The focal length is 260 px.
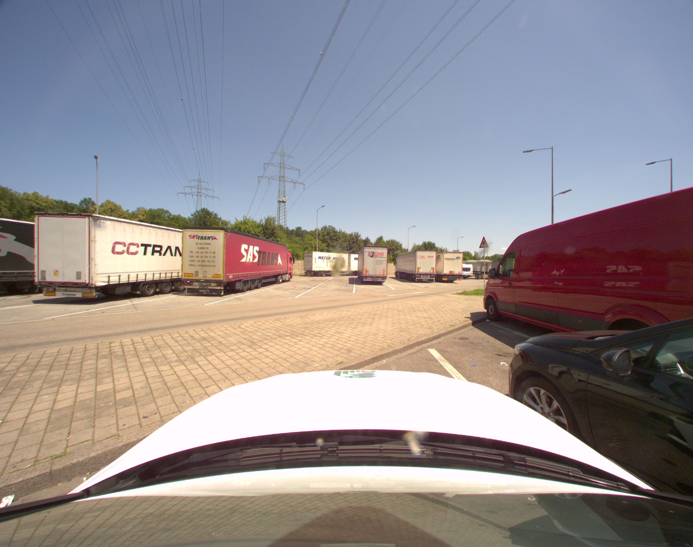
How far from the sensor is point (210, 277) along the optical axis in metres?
15.2

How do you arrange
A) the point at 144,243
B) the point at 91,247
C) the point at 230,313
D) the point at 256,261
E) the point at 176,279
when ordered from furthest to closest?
the point at 256,261, the point at 176,279, the point at 144,243, the point at 91,247, the point at 230,313

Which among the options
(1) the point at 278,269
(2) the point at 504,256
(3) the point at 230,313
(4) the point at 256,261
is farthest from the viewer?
(1) the point at 278,269

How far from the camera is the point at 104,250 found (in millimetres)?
11934

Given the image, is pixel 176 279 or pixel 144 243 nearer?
pixel 144 243

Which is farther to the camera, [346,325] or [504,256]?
[504,256]

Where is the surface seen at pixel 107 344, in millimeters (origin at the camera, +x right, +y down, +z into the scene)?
(-4567, 1347, 4849)

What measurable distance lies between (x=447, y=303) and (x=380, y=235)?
60.2 meters

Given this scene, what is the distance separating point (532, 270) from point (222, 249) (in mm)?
14565

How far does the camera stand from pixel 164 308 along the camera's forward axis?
11.2 m

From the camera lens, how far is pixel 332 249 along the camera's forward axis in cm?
5459

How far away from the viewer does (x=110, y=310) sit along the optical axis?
34.7 feet

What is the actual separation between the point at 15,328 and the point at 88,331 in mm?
2874

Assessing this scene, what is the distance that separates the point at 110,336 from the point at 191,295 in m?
10.4

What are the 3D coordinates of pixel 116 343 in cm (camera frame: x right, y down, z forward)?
(-444, 134, 489)

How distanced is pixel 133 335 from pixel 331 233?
52.7 m

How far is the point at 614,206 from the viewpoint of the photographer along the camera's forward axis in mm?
4071

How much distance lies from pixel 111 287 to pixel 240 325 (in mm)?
10855

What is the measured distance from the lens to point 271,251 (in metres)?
23.1

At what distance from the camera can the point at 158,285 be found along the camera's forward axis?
15.4 m

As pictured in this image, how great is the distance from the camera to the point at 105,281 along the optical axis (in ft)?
39.4

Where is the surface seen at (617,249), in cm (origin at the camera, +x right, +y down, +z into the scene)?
(405, -34, 394)

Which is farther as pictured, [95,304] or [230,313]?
[95,304]
